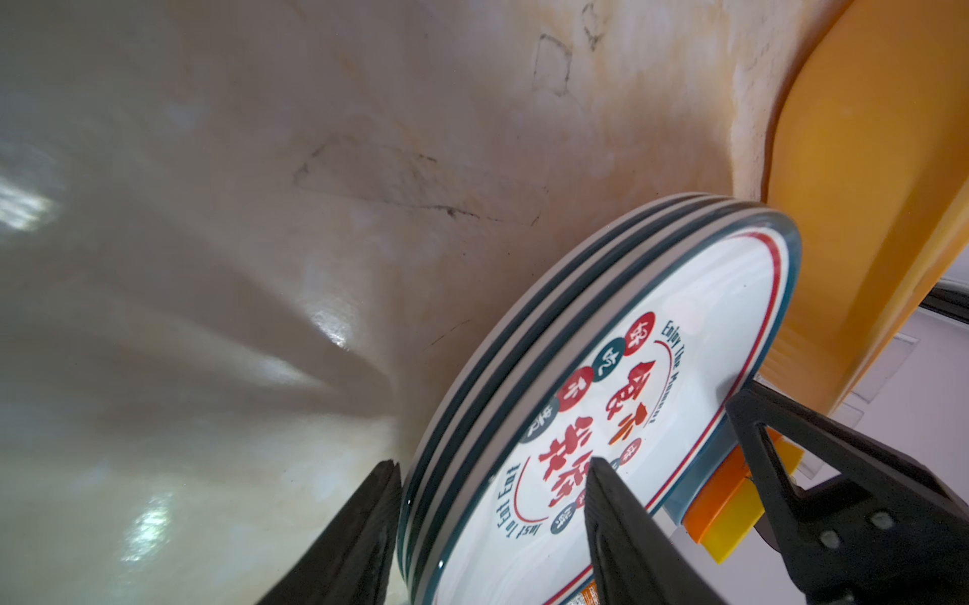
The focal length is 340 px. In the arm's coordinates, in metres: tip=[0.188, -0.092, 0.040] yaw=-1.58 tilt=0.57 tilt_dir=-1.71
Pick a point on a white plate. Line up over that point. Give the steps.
White plate: pixel (714, 286)
Where the gripper would land: (431, 398)
Gap right in the image ≈ 0.098 m
Gap up in the image ≈ 0.030 m
Image right, in the arm's axes = (cos(yaw), sin(yaw)) = (cos(-1.58), sin(-1.58)) = (-0.009, -1.000)
Image up, in the arm's axes = (-sin(yaw), cos(yaw)) = (1.000, -0.009)
Move = gap right × image right + gap up × image up = 0.098 × (-0.009, -1.000) + 0.030 × (1.000, -0.009) = (0.029, -0.098) m
Goal = tip + move = (0.188, -0.092) + (0.029, -0.098) = (0.217, -0.190) m
Distance to move = √(0.029² + (-0.098)²) = 0.102 m
Lined up before the move (within 0.02 m)? 0.102 ≥ 0.02, so no
